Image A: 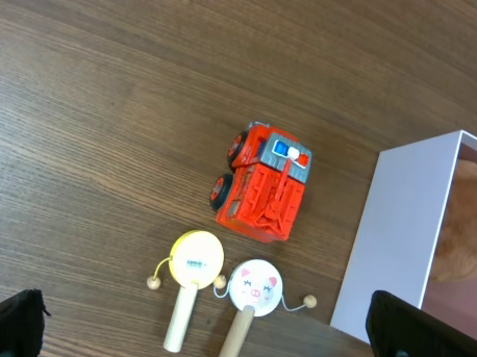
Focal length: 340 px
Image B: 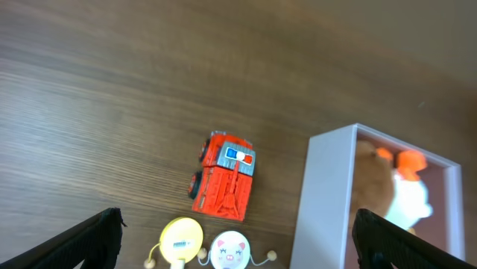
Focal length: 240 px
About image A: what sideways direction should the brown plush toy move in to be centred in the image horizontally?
Left.
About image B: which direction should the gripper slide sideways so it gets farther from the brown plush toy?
Left.
